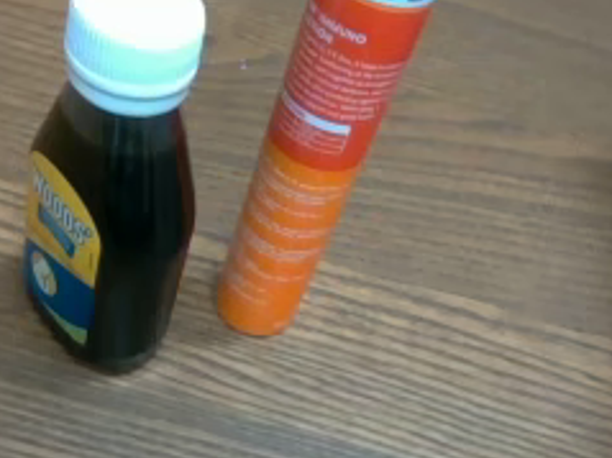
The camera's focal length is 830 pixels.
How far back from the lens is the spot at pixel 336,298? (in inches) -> around 11.5 in
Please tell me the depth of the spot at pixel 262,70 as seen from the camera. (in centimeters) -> around 37.2 cm
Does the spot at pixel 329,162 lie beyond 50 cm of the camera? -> no
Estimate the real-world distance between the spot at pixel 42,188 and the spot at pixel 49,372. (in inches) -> around 2.4 in
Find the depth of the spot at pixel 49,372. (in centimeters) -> around 23.8 cm
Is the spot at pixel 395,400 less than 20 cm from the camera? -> no
